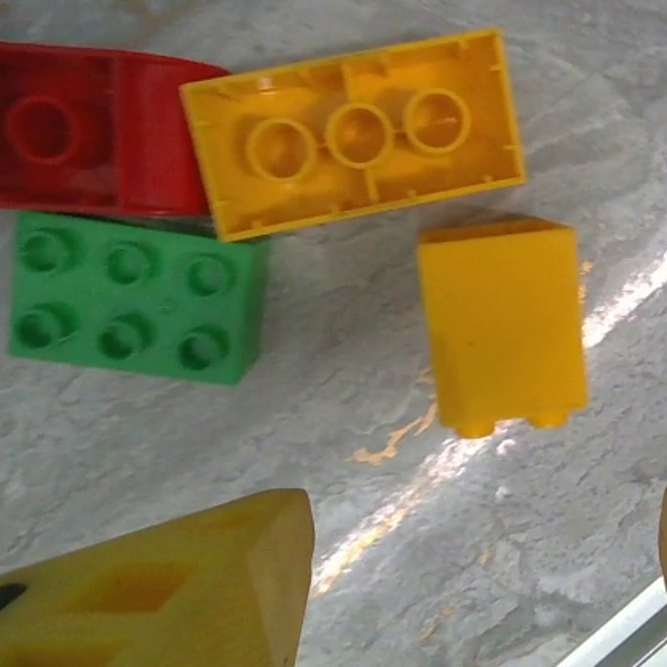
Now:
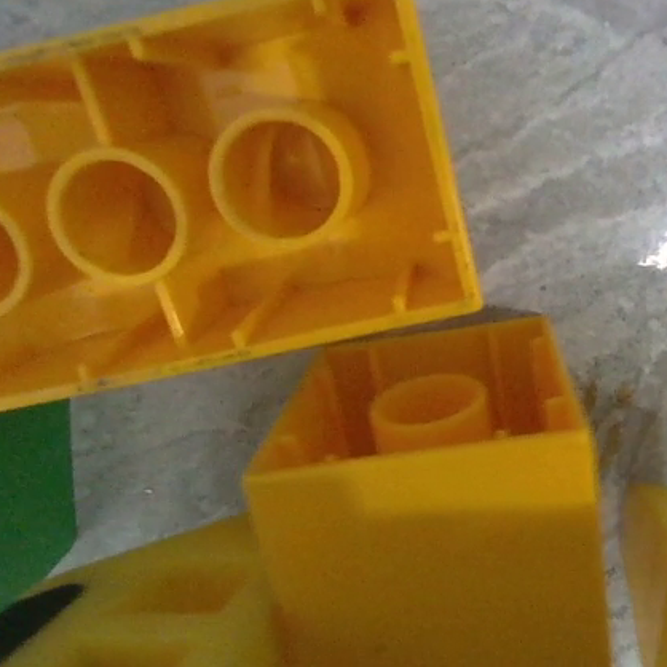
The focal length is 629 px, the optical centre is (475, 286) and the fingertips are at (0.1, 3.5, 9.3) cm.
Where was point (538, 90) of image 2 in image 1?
[542, 98]
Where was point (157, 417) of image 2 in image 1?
[320, 276]
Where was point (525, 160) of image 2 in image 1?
[535, 134]
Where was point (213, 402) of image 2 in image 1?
[354, 267]
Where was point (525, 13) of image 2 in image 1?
[537, 59]
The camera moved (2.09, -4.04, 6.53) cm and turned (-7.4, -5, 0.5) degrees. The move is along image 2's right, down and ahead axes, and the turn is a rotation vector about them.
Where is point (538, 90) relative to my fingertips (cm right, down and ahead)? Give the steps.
In image 1: (542, 98)
Lens distortion: small
Without the rotation = (542, 98) rotated by (7.4, 5, -0.5) degrees = (601, 1)
Parallax in y = 1 − 90 = -89 px
Pixels from centre = 1 − 286 = -285 px
Depth = (focal length × move down − pixels from centre × move ahead) ÷ parallax = (629 × (-4.04) − (-285) × 6.53) ÷ (-89) = (-2541.16 − (-1861.05)) ÷ (-89) = -680.11 ÷ (-89) = 7.6 cm
Right of the camera = (x − centre x) × depth ÷ focal length = (538 − 475) × 7.6 ÷ 629 = 0.8 cm
Down from the camera = (y − centre y) × depth ÷ focal length = (90 − 286) × 7.6 ÷ 629 = -2.4 cm
From the fingertips = (right, down, depth) − fingertips = (0.8, -2.4, 7.6) − (0.1, 3.5, 9.3) = (0.7, -5.9, -1.7) cm
Between the fingers? no
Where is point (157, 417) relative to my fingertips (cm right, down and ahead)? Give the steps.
In image 1: (320, 276)
Lens distortion: small
Without the rotation = (320, 276) rotated by (7.4, 5, -0.5) degrees = (376, 196)
Parallax in y = 196 − 417 = -221 px
Pixels from centre = 196 − 286 = -90 px
Depth = (focal length × move down − pixels from centre × move ahead) ÷ parallax = (629 × (-4.04) − (-90) × 6.53) ÷ (-221) = (-2541.16 − (-587.7)) ÷ (-221) = -1953.46 ÷ (-221) = 8.8 cm
Right of the camera = (x − centre x) × depth ÷ focal length = (157 − 475) × 8.8 ÷ 629 = -4.4 cm
Down from the camera = (y − centre y) × depth ÷ focal length = (417 − 286) × 8.8 ÷ 629 = 1.8 cm
From the fingertips = (right, down, depth) − fingertips = (-4.4, 1.8, 8.8) − (0.1, 3.5, 9.3) = (-4.5, -1.7, -0.5) cm
Between the fingers? maybe
